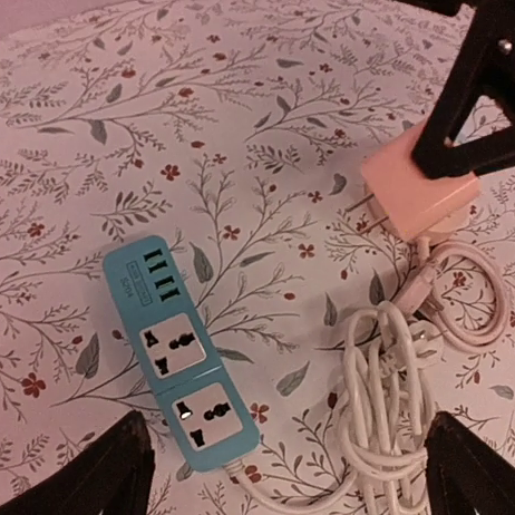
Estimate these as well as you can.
Operator: Hooking the plug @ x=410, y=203 and towing it rightward across the picture would take it which way, toward the centre or away from the centre?
Robot: away from the centre
Operator: Which direction, left or right, would a camera pan that heads away from the plug?
Robot: left
Operator: Compared with the plug, does the blue power strip have more room between it and the photo's top edge?
Robot: yes
Operator: Treated as a south-up map, would the plug lie to the north of the blue power strip?
Robot: no
